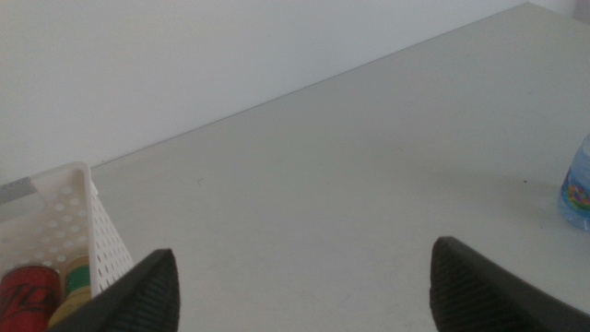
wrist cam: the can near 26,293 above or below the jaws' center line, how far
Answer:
0.184 m down
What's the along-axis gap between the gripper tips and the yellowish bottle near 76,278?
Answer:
Around 0.245 m
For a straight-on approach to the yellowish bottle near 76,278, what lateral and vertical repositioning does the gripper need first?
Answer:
0.219 m to the left / 0.184 m down
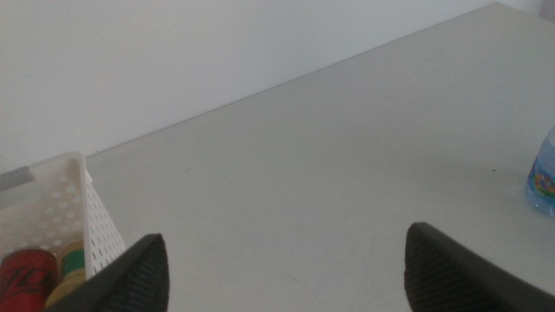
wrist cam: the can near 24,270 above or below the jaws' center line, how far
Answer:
0.183 m down
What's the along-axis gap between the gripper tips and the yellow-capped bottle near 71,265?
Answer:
Around 0.239 m
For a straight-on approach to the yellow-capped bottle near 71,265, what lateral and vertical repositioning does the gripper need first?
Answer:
0.216 m to the left / 0.184 m down
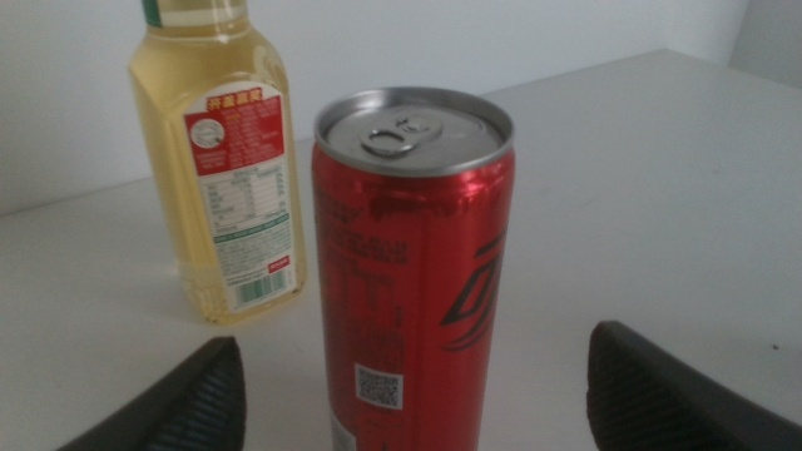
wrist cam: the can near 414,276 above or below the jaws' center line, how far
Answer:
0.007 m up
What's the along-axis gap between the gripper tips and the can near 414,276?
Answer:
Around 0.028 m
